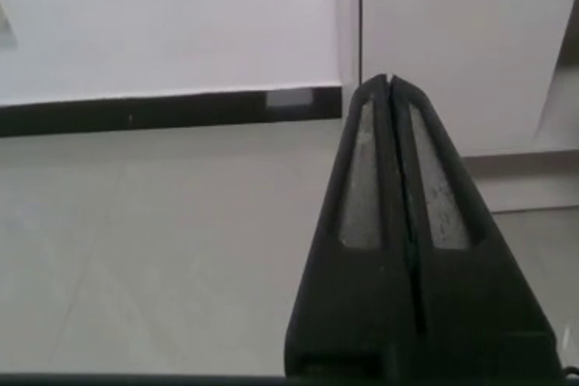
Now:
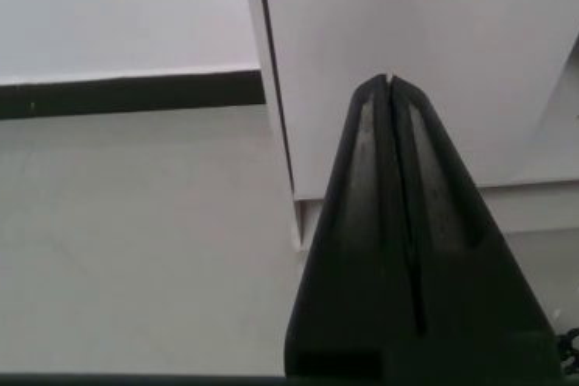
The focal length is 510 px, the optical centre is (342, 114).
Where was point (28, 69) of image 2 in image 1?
[136, 85]
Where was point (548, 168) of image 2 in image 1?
[561, 139]
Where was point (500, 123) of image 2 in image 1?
[523, 91]
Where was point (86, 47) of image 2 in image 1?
[186, 66]
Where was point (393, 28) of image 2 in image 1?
[451, 8]
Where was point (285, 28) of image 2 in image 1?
[381, 7]
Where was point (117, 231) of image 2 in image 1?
[209, 211]
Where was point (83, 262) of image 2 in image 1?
[182, 234]
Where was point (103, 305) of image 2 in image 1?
[202, 266]
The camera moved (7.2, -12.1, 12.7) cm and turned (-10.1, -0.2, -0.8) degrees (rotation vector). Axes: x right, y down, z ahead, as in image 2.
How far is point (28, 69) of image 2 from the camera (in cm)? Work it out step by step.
In image 1: (136, 85)
Lens distortion: small
With the camera's turn undone = (136, 85) rotated by (10.1, 0.2, 0.8) degrees = (134, -10)
Shift in x = 134 - 28 = 106 px
Pixels from centre = 134 - 342 = -208 px
Depth = (focal length * move right - pixels from centre * move ahead) / shift = (510 * 7.2 - (-208) * 12.7) / 106 = (3672 - (-2641.6)) / 106 = 6313.6 / 106 = 59.6 cm
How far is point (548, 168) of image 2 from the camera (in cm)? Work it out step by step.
In image 1: (561, 139)
Lens distortion: small
With the camera's turn undone = (561, 139) rotated by (10.1, 0.2, 0.8) degrees = (565, 52)
Shift in y = 52 - 168 = -116 px
Pixels from centre = 52 - 114 = -62 px
Depth = (focal length * move down - pixels from centre * move ahead) / shift = (510 * (-12.1) - (-62) * 12.7) / (-116) = (-6171 - (-787.4)) / (-116) = -5383.6 / (-116) = 46.4 cm
